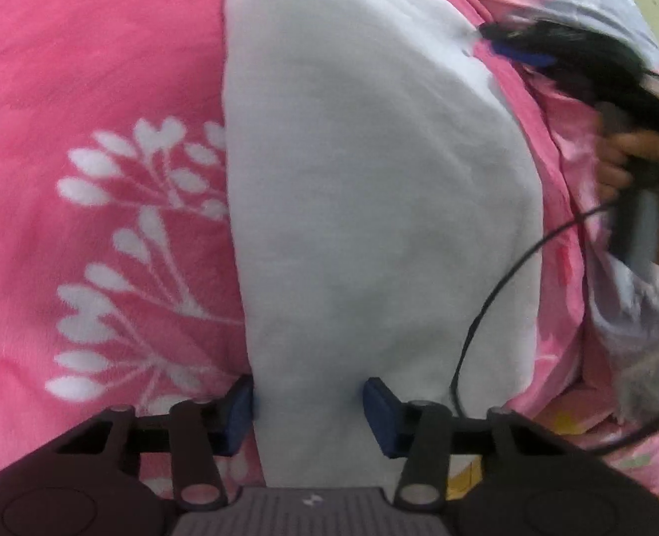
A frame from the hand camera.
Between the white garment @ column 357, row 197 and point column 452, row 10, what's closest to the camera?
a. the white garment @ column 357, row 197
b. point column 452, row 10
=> a. the white garment @ column 357, row 197
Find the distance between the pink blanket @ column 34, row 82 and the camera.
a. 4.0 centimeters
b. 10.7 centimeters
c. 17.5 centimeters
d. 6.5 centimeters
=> b. 10.7 centimeters
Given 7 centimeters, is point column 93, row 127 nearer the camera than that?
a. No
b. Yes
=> a. No
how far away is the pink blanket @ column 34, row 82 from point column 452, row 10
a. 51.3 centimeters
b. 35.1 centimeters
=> b. 35.1 centimeters
